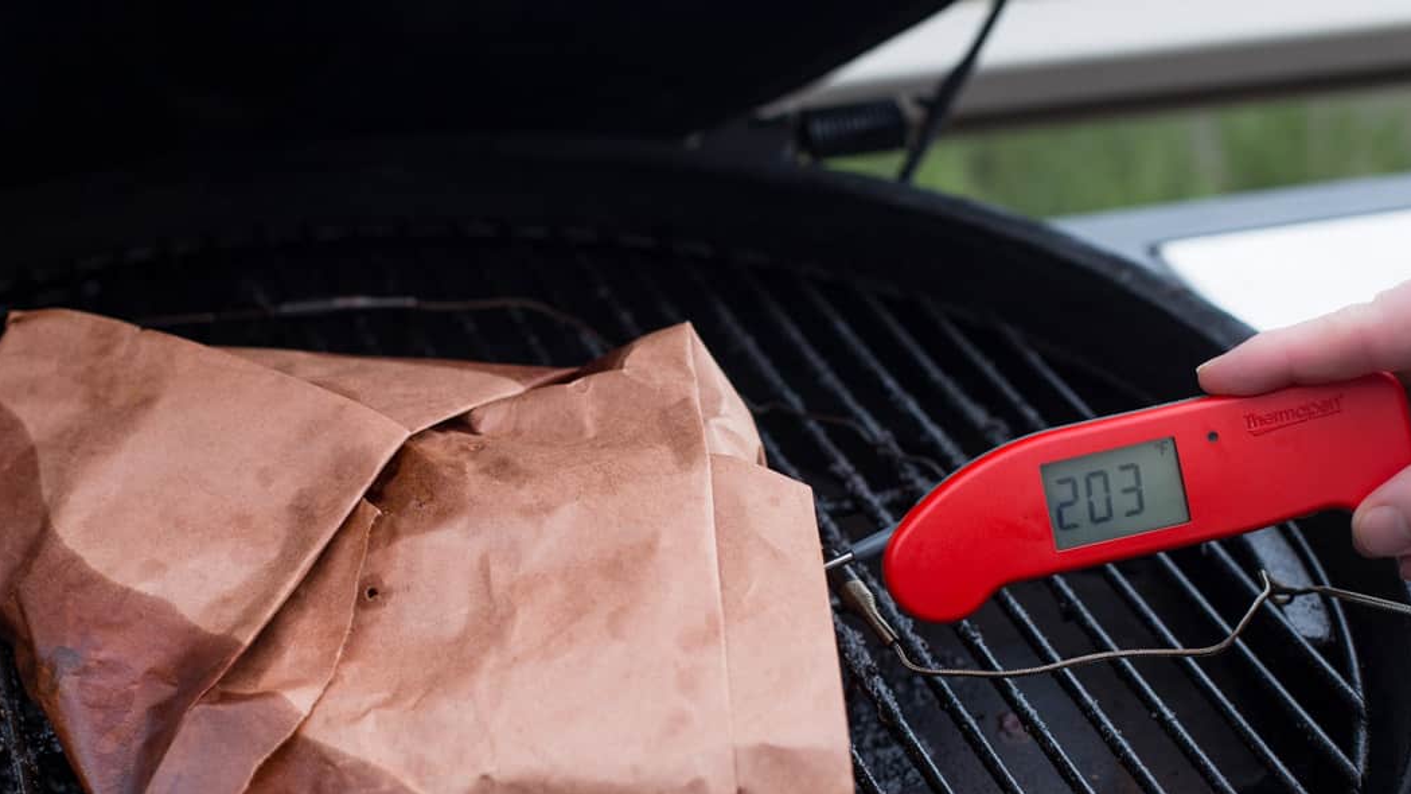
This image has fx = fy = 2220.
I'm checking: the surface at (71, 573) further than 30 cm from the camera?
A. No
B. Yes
B
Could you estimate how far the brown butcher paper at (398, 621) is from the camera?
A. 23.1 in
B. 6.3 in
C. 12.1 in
A
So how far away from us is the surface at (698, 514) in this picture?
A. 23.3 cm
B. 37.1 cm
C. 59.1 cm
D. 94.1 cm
C
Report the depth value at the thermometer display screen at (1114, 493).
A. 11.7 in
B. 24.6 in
B
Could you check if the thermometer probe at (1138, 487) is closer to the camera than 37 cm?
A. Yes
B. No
B
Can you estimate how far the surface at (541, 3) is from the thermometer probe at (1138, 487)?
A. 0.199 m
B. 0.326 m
B
